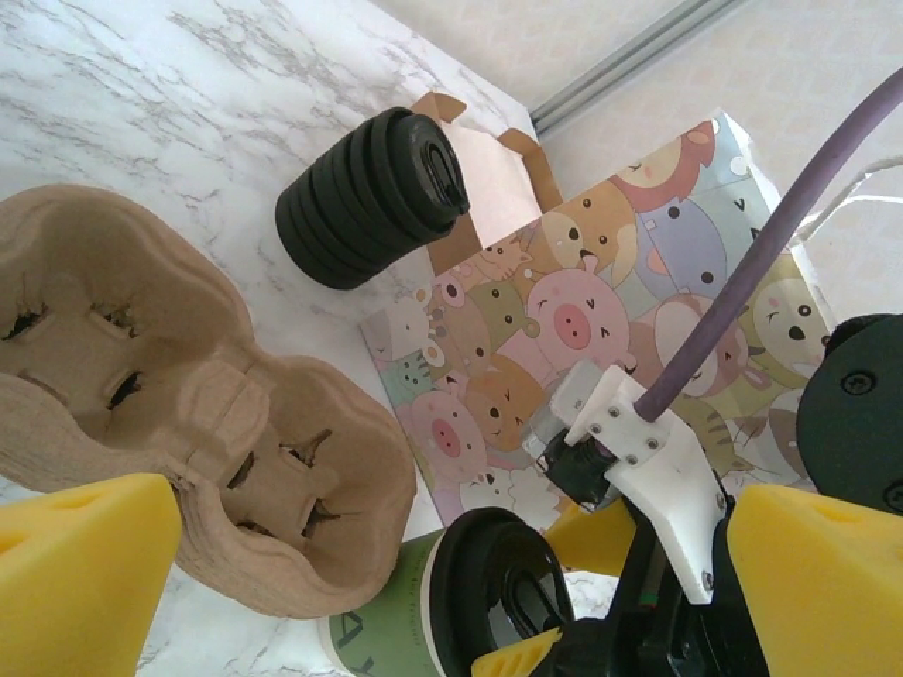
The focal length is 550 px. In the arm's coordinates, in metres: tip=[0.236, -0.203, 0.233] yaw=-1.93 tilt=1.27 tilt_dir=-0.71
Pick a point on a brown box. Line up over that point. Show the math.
Brown box: at (456, 247)
Spot straight below the gripper: (50, 613)
Gap right in the picture ≈ 0.195 m
Gap up in the picture ≈ 0.312 m
Picture right, in the arm's axes = (cos(yaw), sin(yaw)) = (cos(-1.93), sin(-1.93)) = (-0.352, -0.936)
Picture up, in the arm's axes = (-sin(yaw), cos(yaw)) = (0.936, -0.352)
Move = gap right × picture right + gap up × picture up = 0.195 × (-0.352, -0.936) + 0.312 × (0.936, -0.352) = (0.223, -0.292) m
Goal = tip + move = (0.236, -0.203) + (0.223, -0.292) = (0.459, -0.495) m
Distance to move = √(0.223² + (-0.292)²) = 0.367 m
Lined up before moving (within 0.02 m)? 0.367 ≥ 0.02, so no
